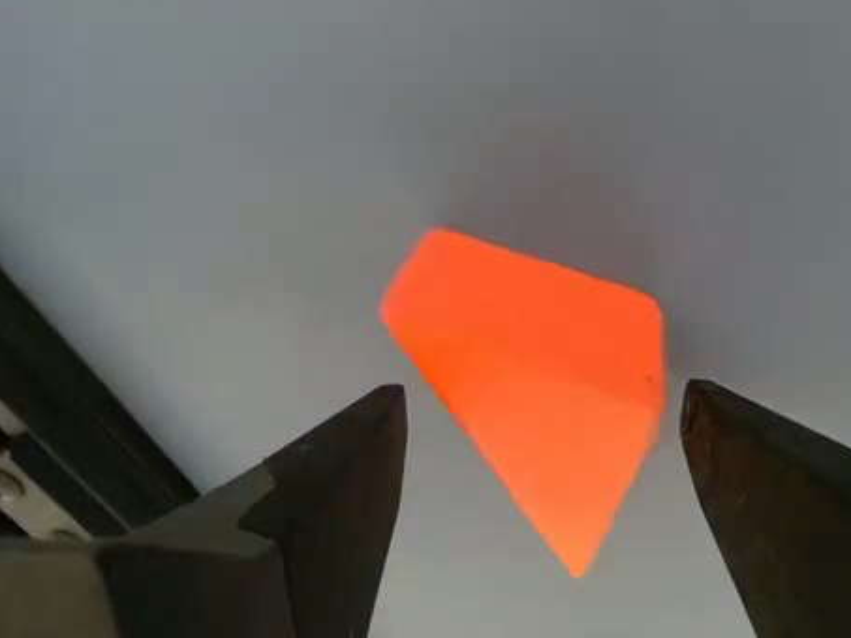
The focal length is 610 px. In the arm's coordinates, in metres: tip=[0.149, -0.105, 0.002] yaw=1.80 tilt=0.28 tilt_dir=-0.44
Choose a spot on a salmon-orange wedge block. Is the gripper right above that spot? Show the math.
Salmon-orange wedge block: at (536, 385)
Spot straight below the gripper: (539, 411)
Gap right in the picture: about 0.001 m
Gap up in the picture: about 0.017 m
Picture right, in the arm's axes = (cos(yaw), sin(yaw)) = (cos(1.80), sin(1.80)) = (-0.227, 0.974)
Picture up, in the arm's axes = (-sin(yaw), cos(yaw)) = (-0.974, -0.227)
Move = gap right * picture right + gap up * picture up = 0.001 * (-0.227, 0.974) + 0.017 * (-0.974, -0.227) = (-0.017, -0.003) m
Goal = tip + move = (0.149, -0.105) + (-0.017, -0.003) = (0.132, -0.108) m
Length of the move = sqrt((-0.017)^2 + (-0.003)^2) = 0.017 m
Lined up (within 0.02 m)? 0.017 < 0.02, so yes
